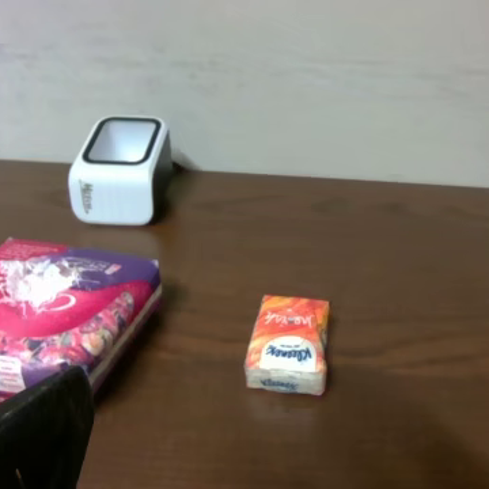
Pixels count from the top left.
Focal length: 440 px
> Is the straight-line distance from the robot's fingertips to the packet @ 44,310 at most 20 in?
Yep
> If the packet stays put, which way does the orange box @ 285,360 go to reach it, right or left?
left
